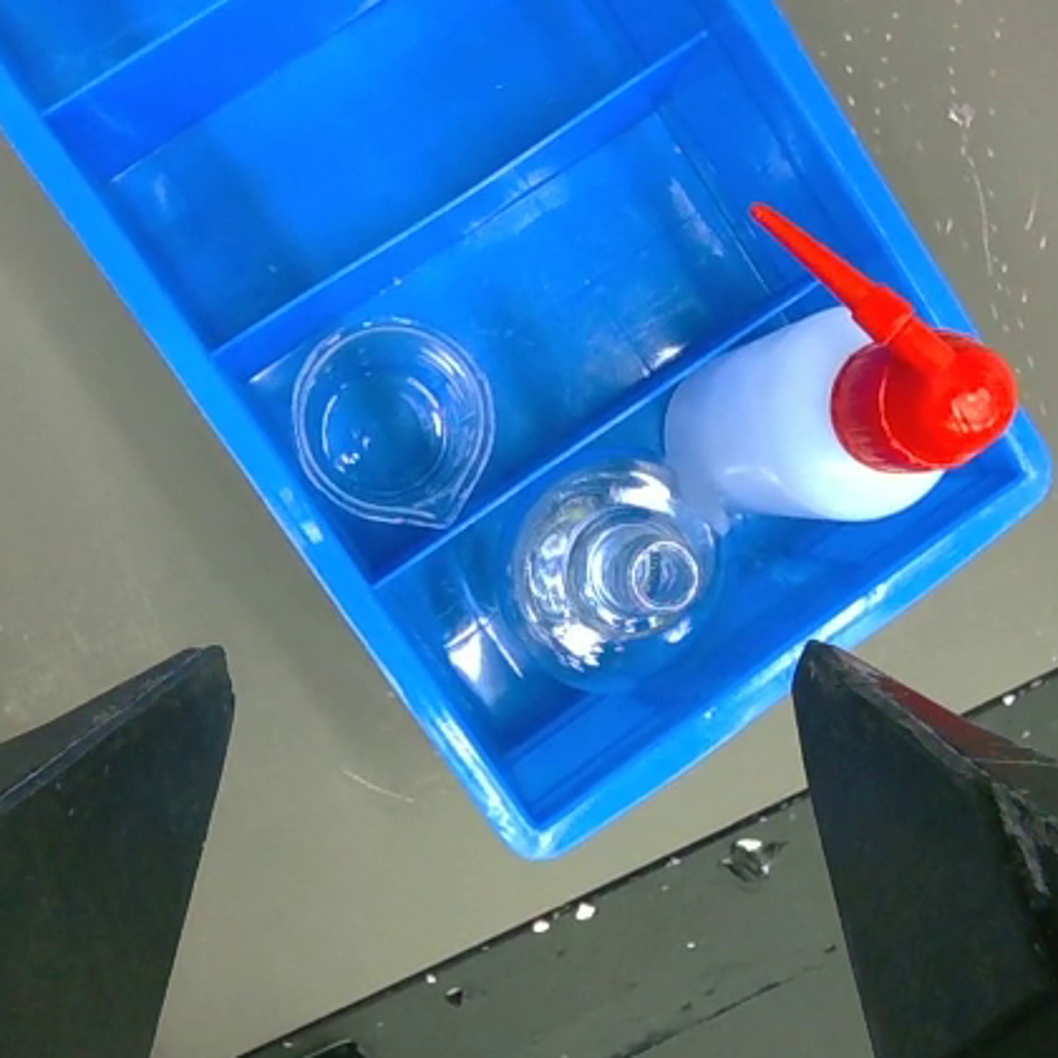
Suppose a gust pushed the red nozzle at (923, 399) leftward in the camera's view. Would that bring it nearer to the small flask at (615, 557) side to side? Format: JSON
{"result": "yes"}

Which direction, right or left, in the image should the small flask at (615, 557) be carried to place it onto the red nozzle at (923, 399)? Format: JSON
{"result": "right"}

